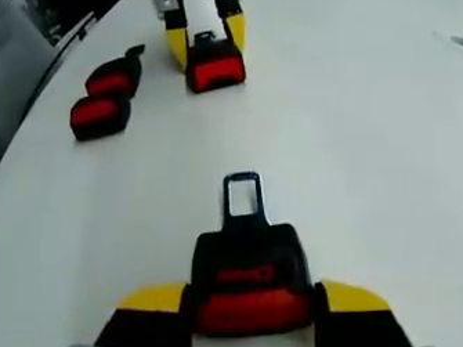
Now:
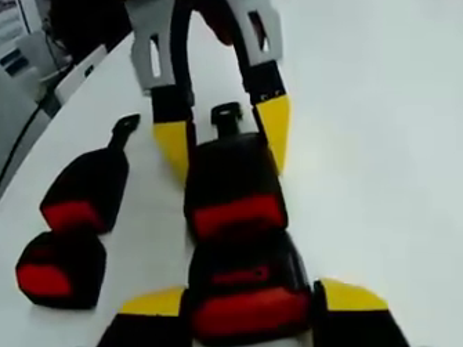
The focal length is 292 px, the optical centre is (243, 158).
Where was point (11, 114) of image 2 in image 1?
[35, 53]
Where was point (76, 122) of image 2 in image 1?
[90, 57]
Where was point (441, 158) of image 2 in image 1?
[351, 57]
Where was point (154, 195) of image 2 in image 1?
[161, 80]
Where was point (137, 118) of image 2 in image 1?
[143, 46]
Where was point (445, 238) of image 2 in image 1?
[345, 89]
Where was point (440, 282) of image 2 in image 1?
[339, 106]
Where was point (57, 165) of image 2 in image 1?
[81, 80]
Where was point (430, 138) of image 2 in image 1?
[346, 49]
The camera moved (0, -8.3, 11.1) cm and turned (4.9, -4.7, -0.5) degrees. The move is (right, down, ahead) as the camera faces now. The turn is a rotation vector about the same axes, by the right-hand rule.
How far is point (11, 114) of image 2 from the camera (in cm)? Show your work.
Same point in image 1: (35, 53)
Lens distortion: too large to triangulate
Depth ≈ 29.2 cm
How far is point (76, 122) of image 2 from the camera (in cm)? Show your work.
Same point in image 1: (90, 57)
Lens distortion: too large to triangulate
Depth ≈ 32.1 cm
